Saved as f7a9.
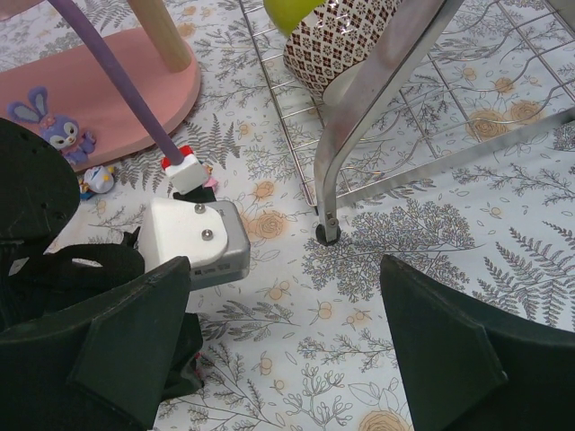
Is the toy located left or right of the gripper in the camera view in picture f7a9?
left
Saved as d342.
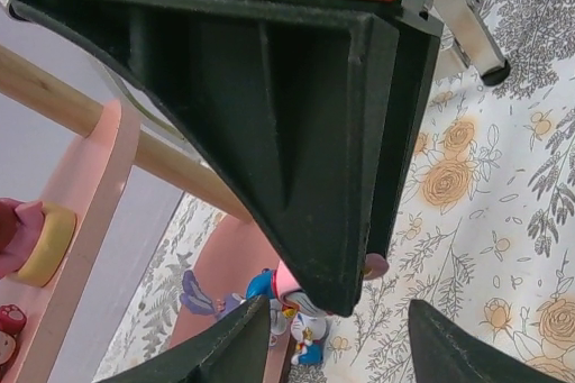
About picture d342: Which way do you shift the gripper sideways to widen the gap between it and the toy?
right
